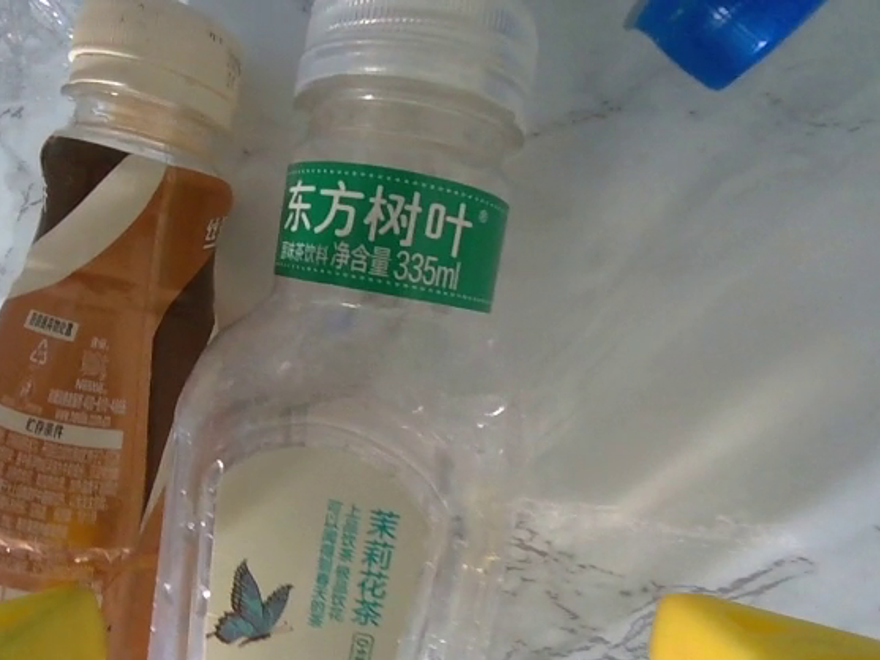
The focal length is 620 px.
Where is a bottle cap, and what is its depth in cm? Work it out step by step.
Pixel: (155, 48)
Edges: (74, 29), (238, 75)
Span in pixels = √((238 − 74)² + (75 − 29)²) = 170 px
Actual span ≈ 3.1 cm
Depth = focal length × actual span ÷ span in pixels = 620 × 3.1 ÷ 170 = 11.3 cm
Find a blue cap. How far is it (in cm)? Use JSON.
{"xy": [716, 38], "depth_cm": 9.0}
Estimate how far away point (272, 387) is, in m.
0.095
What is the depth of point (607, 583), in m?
0.139
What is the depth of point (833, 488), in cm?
12.2
